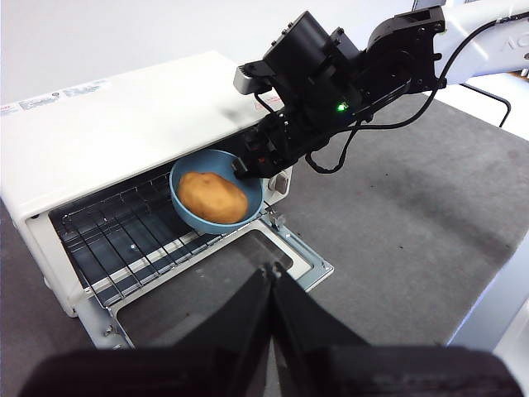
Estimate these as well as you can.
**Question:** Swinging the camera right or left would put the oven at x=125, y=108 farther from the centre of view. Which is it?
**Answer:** Right.

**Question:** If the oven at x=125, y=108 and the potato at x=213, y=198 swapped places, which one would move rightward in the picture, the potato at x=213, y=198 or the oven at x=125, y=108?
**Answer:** The oven.

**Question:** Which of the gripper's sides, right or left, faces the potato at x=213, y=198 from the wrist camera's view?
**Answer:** Left.

